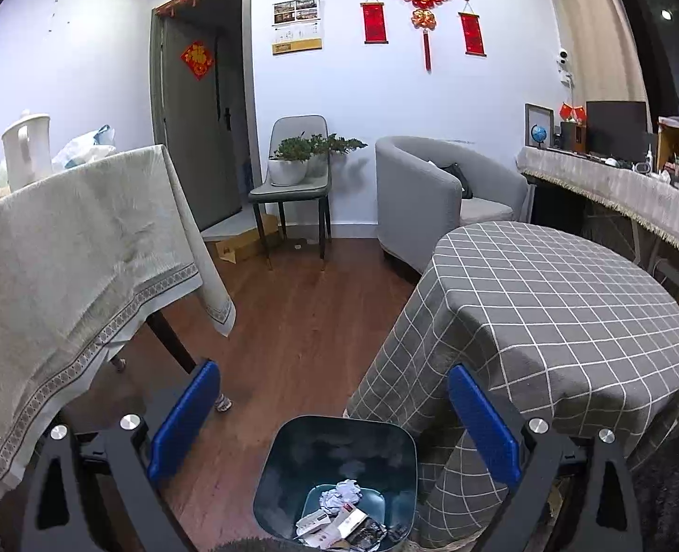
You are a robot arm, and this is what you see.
please estimate depth for pixel <355, 385>
Report lengths in m. -> roughly 0.83m
Which is closer: pixel <232, 52>, pixel <311, 341>? -> pixel <311, 341>
What's the distance to pixel <497, 127> from the camera position? Report lengths in m. -> roughly 1.46m
